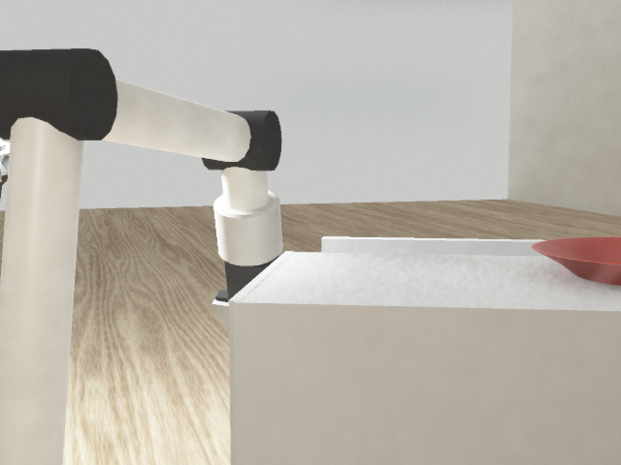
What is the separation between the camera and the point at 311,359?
58.2 centimetres

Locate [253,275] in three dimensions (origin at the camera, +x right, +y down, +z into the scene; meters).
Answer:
(-0.062, 0.048, 0.928)

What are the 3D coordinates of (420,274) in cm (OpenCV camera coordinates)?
(9.2, 3.5, 69.7)

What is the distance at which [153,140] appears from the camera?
0.692 m

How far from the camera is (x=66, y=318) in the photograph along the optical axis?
573mm

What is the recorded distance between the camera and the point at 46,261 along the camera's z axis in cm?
56.2

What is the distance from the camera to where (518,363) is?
1.848 ft

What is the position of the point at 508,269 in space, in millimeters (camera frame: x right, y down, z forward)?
(171, 32, 720)

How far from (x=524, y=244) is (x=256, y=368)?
509 mm

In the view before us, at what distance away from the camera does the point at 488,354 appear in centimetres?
56.5

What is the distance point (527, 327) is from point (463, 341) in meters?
0.044

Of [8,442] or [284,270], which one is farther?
[284,270]

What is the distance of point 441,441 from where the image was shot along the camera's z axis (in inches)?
22.70

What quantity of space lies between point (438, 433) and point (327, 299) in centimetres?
12.0

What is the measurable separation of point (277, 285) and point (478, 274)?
172 mm

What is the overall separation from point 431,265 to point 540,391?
0.661 feet

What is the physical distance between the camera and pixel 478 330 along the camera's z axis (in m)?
0.564

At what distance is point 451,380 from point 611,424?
11.1 centimetres

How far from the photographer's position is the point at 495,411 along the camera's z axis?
56.9 cm
